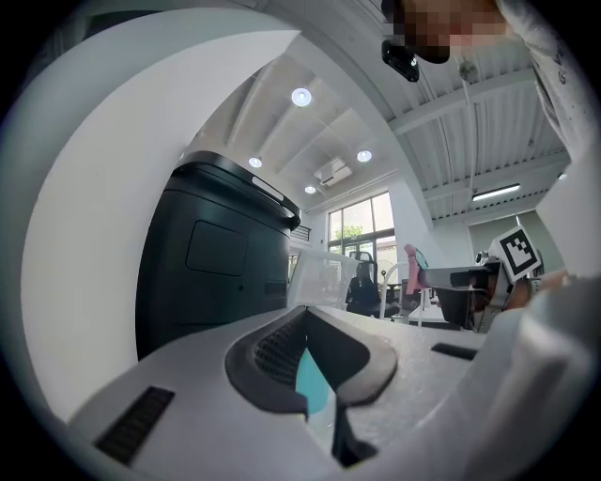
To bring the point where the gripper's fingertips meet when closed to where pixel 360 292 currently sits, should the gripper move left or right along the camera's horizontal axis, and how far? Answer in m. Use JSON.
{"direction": "right", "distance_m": 0.714}

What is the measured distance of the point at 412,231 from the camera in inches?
152.99

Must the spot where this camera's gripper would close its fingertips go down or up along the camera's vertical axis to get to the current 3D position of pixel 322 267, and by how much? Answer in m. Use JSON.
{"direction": "down", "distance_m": 0.105}

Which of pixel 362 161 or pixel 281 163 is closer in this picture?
pixel 362 161

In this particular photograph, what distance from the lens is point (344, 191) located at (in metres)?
5.588

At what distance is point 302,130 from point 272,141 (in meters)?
1.208

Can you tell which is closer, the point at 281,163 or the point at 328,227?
the point at 281,163

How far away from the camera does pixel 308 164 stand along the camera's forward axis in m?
5.439

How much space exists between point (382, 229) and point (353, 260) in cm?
483.9

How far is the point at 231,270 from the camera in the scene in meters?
0.356

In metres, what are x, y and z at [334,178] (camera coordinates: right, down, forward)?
(1.374, -2.511, 5.618)

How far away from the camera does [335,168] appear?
16.679ft

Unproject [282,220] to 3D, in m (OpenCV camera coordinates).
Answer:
(-0.079, -0.073, 0.558)

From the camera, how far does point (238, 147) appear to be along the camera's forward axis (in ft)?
16.236

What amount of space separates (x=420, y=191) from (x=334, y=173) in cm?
361.3

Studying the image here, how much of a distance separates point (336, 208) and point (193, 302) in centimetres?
651.8

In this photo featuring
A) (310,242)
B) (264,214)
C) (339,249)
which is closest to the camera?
(264,214)

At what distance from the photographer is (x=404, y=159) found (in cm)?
156.8

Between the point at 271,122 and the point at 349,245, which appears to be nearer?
the point at 271,122

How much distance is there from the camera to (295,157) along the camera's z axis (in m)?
5.069

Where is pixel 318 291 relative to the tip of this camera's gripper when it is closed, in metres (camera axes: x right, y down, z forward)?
(0.088, 0.250, 0.668)

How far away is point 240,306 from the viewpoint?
1.185 feet

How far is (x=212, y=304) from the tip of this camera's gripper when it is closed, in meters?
0.321

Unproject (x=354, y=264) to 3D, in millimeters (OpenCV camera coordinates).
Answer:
(341, 169, 883)

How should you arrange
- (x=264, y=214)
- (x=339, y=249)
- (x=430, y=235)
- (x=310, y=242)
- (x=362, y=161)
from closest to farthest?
1. (x=264, y=214)
2. (x=430, y=235)
3. (x=362, y=161)
4. (x=339, y=249)
5. (x=310, y=242)

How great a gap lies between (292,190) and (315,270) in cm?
635.1

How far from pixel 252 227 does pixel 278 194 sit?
0.136m
